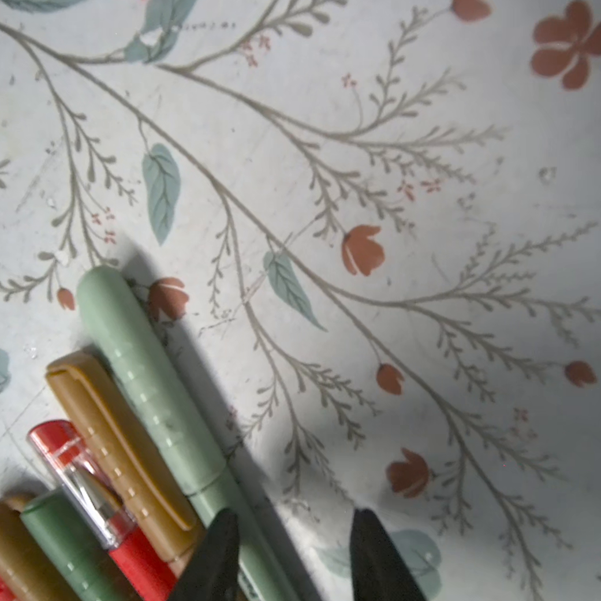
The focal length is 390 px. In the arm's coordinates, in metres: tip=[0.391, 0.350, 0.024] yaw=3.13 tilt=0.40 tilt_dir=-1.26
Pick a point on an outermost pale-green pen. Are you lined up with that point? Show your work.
Outermost pale-green pen: at (145, 380)
Going straight down, the gripper lands at: (307, 507)
Error right in the image ≈ -0.039 m
Error up in the image ≈ 0.035 m
Image right, in the arm's axes = (cos(yaw), sin(yaw)) = (cos(3.13), sin(3.13)) = (-1.000, 0.012)
Image up, in the arm's axes = (-sin(yaw), cos(yaw)) = (-0.012, -1.000)
Move = error right × image right + error up × image up = -0.039 × (-1.000, 0.012) + 0.035 × (-0.012, -1.000) = (0.039, -0.035) m
Target = tip + move = (0.391, 0.350) + (0.039, -0.035) = (0.430, 0.315) m
Length of the move = √(0.039² + (-0.035)²) = 0.052 m
Lined up (within 0.02 m)? 0.052 ≥ 0.02, so no
